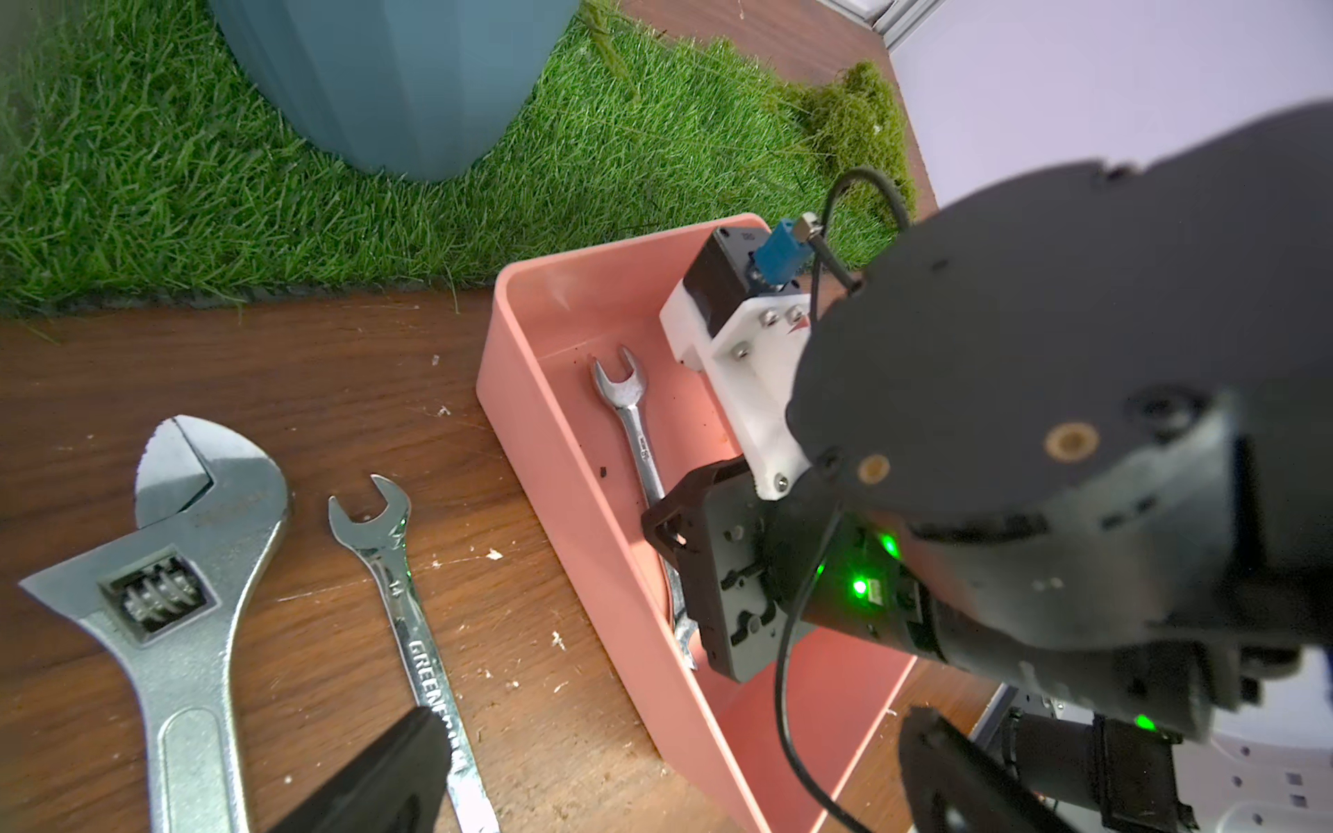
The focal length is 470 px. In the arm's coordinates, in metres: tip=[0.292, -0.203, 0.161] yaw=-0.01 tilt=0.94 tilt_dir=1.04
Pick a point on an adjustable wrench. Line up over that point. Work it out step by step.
Adjustable wrench: pixel (180, 578)
Where the gripper would land: (482, 647)
Error right in the picture ≈ -0.103 m
Error up in the picture ≈ 0.026 m
Picture right, in the arm's axes = (cos(yaw), sin(yaw)) = (cos(-0.01), sin(-0.01)) = (1.000, -0.010)
Picture up, in the arm's axes = (-sin(yaw), cos(yaw)) = (0.010, 1.000)
Move = error right · picture right + error up · picture up = -0.103 · (1.000, -0.010) + 0.026 · (0.010, 1.000) = (-0.103, 0.027) m
New position = tip + move = (0.292, -0.203) + (-0.103, 0.027) = (0.189, -0.176) m
Distance to move = √((-0.103)² + 0.027²) = 0.106 m
Lined up before the move (within 0.02 m)? 0.106 ≥ 0.02, so no
